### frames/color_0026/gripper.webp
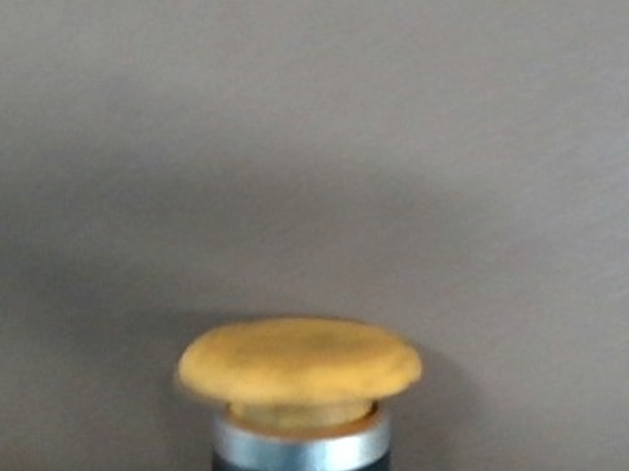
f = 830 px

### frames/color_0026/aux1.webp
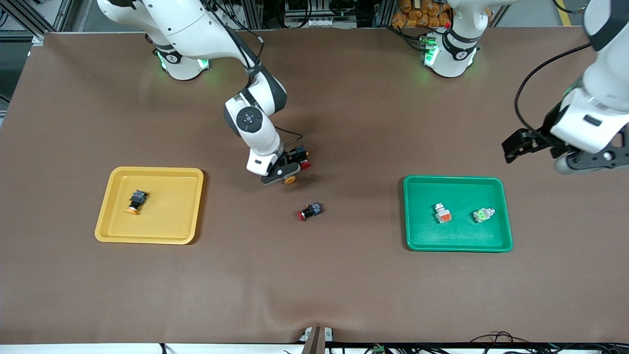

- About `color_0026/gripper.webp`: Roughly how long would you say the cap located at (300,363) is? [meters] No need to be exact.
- 0.04 m
